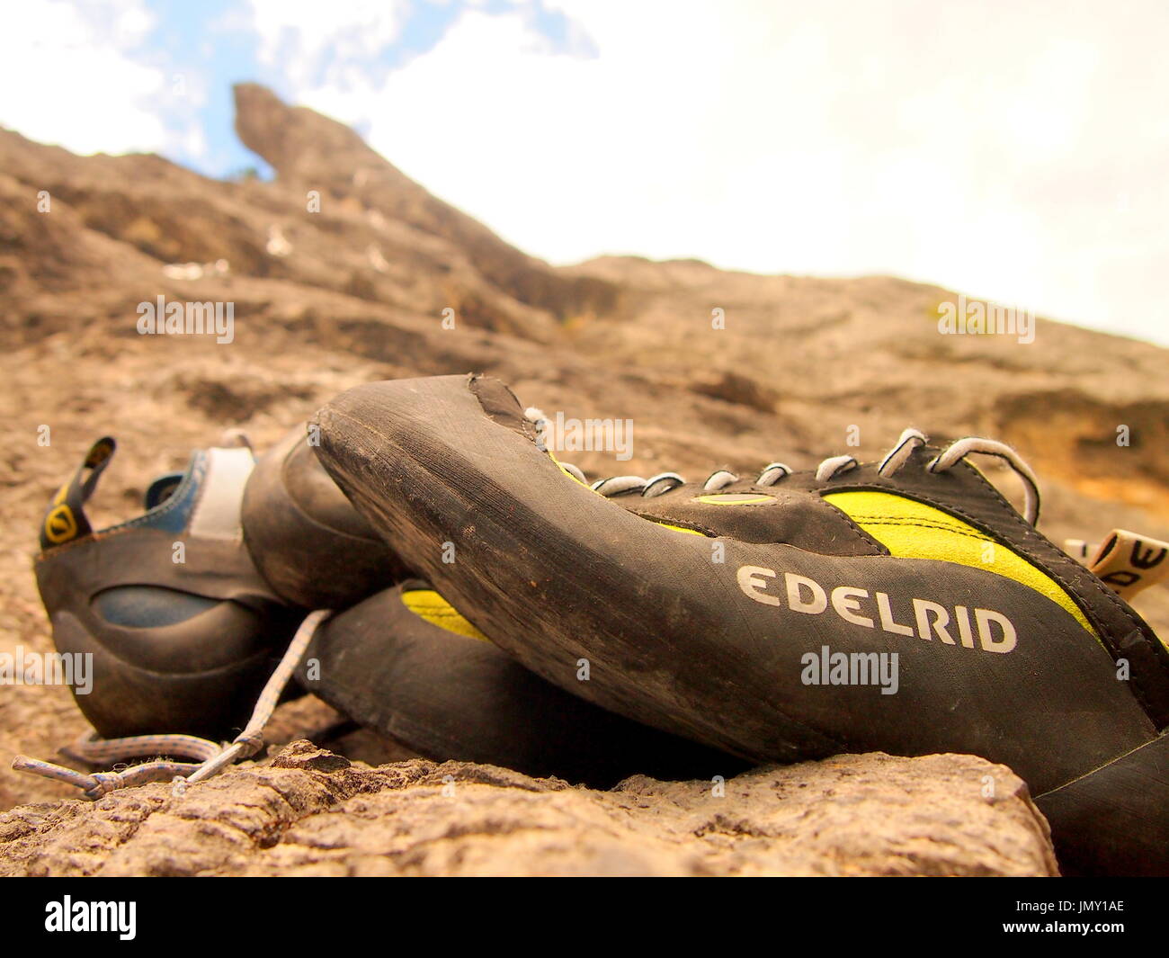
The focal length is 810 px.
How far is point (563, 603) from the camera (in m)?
0.187
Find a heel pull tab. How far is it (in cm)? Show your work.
Pixel: (75, 498)
Opposite edges: (46, 551), (109, 436)
Apparent size = sqrt((109 - 46)**2 + (551 - 436)**2) = 131 px
True size ~ 4.5 cm
Distance = focal length * true size / apparent size = 810 * 4.5 / 131 = 27.8 cm
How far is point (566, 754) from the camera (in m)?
0.230
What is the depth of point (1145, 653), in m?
0.197
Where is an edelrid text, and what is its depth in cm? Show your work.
Pixel: (881, 610)
Opposite edges: (739, 581), (1017, 638)
Apparent size = sqrt((1017 - 739)**2 + (638 - 581)**2) = 284 px
True size ~ 6.9 cm
Distance = focal length * true size / apparent size = 810 * 6.9 / 284 = 19.7 cm
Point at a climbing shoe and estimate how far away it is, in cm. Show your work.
Pixel: (479, 700)
Opposite edges: (315, 637), (736, 774)
Apparent size = sqrt((736 - 315)**2 + (774 - 637)**2) = 443 px
True size ~ 13.0 cm
Distance = focal length * true size / apparent size = 810 * 13.0 / 443 = 23.8 cm
